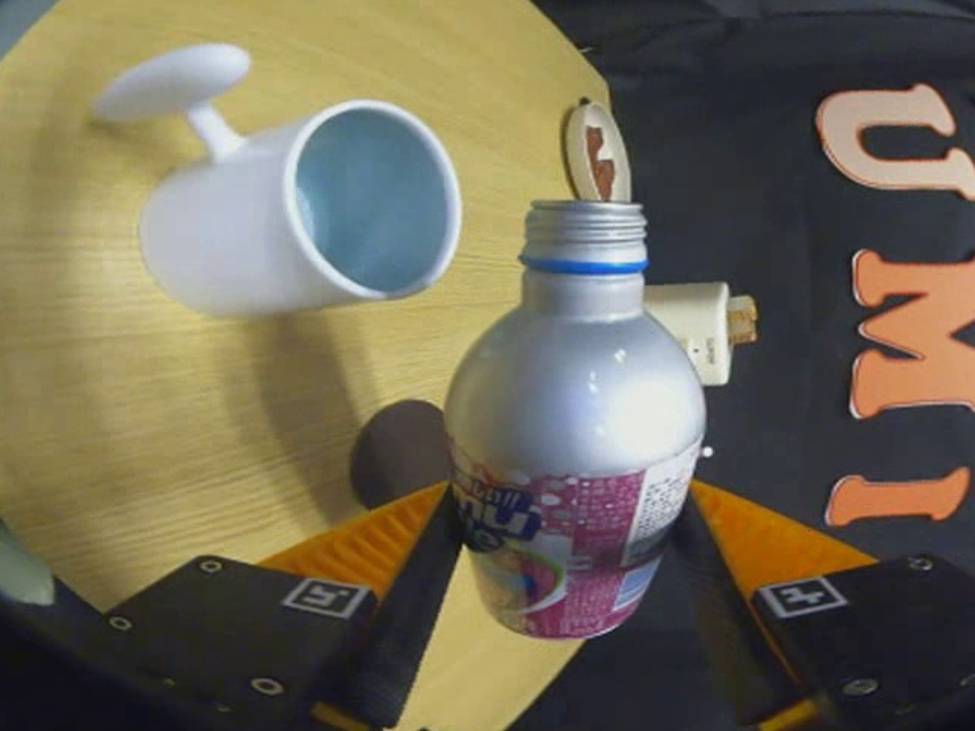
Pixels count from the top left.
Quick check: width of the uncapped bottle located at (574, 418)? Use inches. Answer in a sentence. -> The physical width of the uncapped bottle located at (574, 418) comes out to 2.2in.
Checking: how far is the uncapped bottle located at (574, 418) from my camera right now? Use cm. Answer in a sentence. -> From the lens, the uncapped bottle located at (574, 418) is about 9.3cm away.
